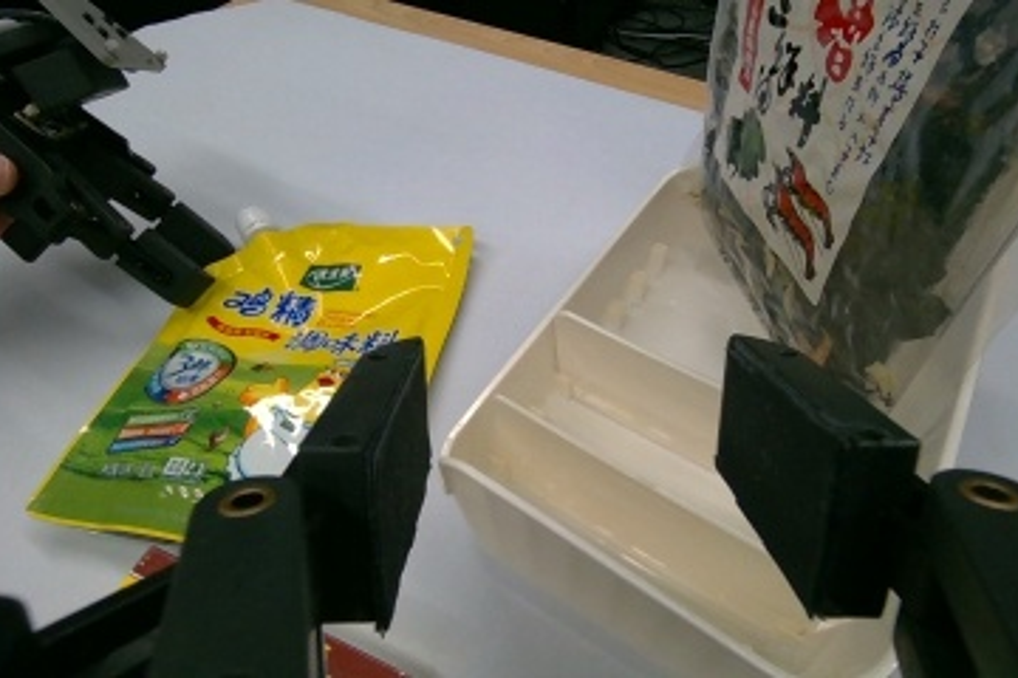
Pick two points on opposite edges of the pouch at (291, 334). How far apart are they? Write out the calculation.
Real span ~ 24.2 cm
Opposite edges: (27, 504), (462, 226)
Span in pixels = sqrt((462 - 27)**2 + (504 - 226)**2) = 516 px
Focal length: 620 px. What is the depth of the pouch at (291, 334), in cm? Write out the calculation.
Depth = focal length * real span / span in pixels = 620 * 24.2 / 516 = 29.1 cm
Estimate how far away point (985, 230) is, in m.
0.144
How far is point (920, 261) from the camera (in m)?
0.164
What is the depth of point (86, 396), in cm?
31.2
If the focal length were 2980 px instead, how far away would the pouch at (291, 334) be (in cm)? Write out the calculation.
Depth = focal length * real span / span in pixels = 2980 * 24.2 / 516 = 139.8 cm
